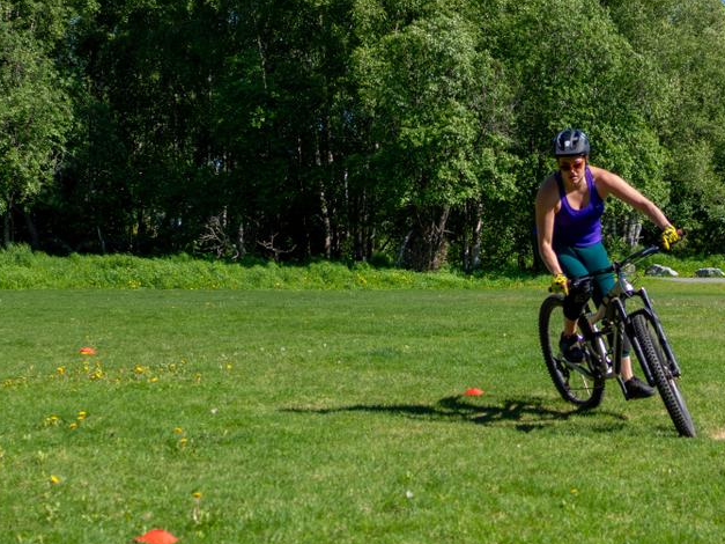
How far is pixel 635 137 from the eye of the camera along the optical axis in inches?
1908

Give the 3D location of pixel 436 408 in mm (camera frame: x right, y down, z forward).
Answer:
(753, 1381, 9766)

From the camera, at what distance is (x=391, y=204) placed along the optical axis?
45.0m

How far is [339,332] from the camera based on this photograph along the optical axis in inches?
720

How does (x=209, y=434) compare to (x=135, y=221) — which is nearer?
(x=209, y=434)

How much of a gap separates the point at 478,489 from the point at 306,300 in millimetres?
23675

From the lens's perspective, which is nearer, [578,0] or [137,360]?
[137,360]

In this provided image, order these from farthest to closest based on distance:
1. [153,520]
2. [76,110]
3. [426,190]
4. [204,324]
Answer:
[76,110] > [426,190] > [204,324] > [153,520]

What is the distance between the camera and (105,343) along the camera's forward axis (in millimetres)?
16319

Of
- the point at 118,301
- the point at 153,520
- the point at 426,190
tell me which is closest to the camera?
the point at 153,520

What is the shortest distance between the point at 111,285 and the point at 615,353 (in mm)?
31375

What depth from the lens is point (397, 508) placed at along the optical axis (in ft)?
19.4

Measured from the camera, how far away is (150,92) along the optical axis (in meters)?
61.0

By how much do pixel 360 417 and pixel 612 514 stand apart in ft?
12.4

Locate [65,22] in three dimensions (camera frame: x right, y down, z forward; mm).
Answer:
(-17154, -14397, 56896)

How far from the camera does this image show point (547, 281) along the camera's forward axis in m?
44.5

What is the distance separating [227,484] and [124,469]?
3.08ft

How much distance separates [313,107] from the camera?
51.5 meters

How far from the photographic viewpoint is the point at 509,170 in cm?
4771

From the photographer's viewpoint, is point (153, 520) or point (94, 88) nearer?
point (153, 520)

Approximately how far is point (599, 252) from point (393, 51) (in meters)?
37.4

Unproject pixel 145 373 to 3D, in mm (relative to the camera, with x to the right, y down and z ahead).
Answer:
(-2743, 1281, 12310)

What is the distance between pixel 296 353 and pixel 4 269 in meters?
26.1
